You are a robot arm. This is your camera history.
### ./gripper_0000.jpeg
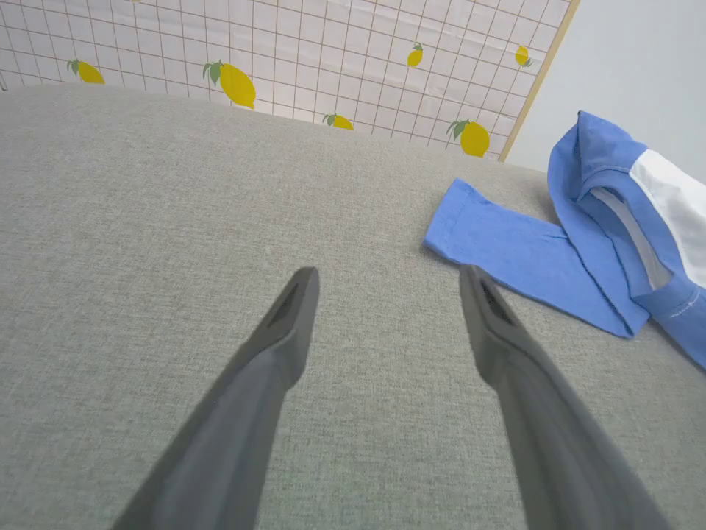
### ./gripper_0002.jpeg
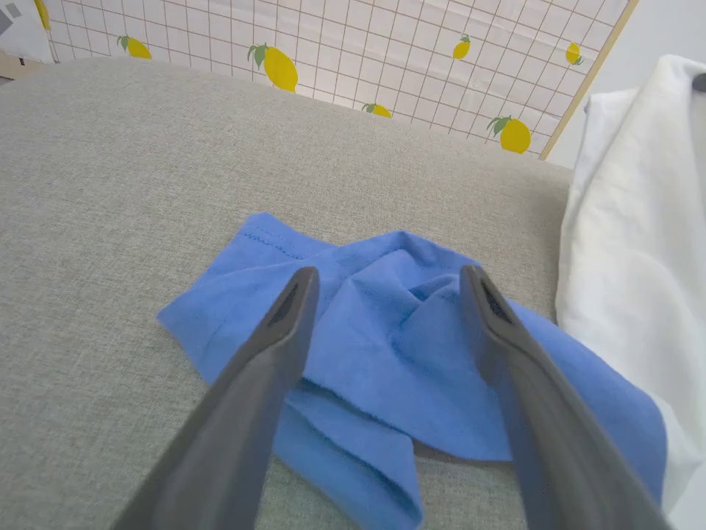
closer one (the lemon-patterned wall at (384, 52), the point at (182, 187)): point at (182, 187)
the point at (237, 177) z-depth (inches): 9.4
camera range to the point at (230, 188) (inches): 9.1
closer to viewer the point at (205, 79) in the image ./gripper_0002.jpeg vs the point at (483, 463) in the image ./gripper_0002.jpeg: point at (483, 463) in the image ./gripper_0002.jpeg
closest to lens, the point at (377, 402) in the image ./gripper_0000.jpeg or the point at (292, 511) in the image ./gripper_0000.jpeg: point at (292, 511) in the image ./gripper_0000.jpeg
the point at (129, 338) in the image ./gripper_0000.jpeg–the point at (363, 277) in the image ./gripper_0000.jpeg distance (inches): 4.7
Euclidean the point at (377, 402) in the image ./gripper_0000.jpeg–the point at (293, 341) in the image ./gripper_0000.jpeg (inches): 3.7
